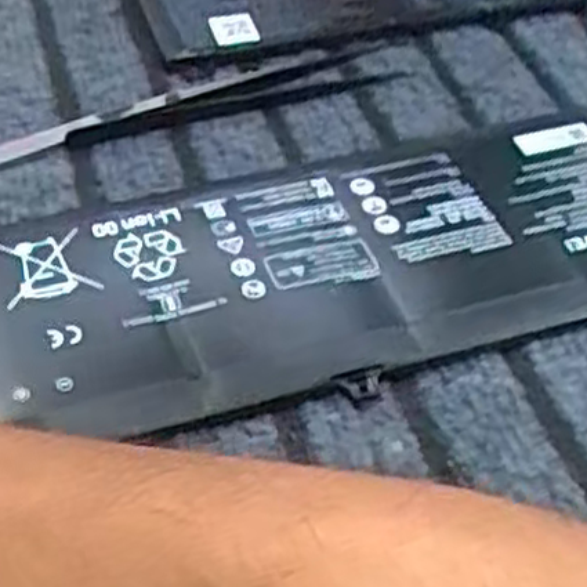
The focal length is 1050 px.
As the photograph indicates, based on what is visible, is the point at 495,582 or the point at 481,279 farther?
the point at 481,279

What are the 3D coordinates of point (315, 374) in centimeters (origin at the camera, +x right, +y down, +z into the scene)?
(0.6, 2.3, 29.4)

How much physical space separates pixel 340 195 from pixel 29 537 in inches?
7.60

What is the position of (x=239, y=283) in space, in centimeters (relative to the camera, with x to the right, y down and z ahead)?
(-1.6, -0.3, 31.4)

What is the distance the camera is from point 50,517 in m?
0.179

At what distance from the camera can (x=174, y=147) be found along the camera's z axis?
36.2 cm

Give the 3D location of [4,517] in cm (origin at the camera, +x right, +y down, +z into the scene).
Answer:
(-5.0, 3.9, 18.0)

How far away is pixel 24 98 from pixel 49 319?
11.7cm

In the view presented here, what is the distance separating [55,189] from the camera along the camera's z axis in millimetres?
344

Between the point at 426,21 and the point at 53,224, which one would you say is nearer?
the point at 53,224

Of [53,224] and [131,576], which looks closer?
[131,576]

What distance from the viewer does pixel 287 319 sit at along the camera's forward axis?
12.06 inches

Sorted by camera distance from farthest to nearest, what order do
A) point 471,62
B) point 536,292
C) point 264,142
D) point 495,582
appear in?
point 471,62 → point 264,142 → point 536,292 → point 495,582

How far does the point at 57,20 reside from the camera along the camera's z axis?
1.342ft

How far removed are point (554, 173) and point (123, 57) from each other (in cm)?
16.1

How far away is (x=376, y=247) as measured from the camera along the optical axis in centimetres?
33.1

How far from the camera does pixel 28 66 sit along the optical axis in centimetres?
39.4

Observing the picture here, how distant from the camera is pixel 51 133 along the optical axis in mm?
361

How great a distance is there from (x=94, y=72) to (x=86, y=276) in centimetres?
11.0

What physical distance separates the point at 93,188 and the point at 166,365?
3.36 inches

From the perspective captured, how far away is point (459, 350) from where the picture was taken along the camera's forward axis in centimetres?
30.9

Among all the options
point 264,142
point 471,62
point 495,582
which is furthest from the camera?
point 471,62

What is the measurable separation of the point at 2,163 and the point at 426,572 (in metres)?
0.235
